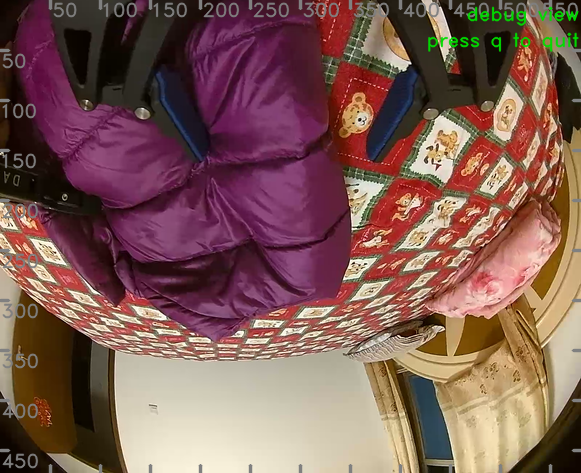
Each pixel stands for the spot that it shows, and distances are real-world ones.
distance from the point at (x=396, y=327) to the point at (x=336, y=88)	46.0 inches
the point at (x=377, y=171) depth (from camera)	8.1 inches
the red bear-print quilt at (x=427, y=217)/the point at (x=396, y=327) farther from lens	the point at (x=396, y=327)
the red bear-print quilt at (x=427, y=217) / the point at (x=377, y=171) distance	5.8 inches
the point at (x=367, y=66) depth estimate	5.0 inches
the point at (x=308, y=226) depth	4.9 inches
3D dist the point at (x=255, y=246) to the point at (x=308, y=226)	1.5 inches
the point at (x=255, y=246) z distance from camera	5.5 inches
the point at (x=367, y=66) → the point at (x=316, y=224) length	4.8 inches
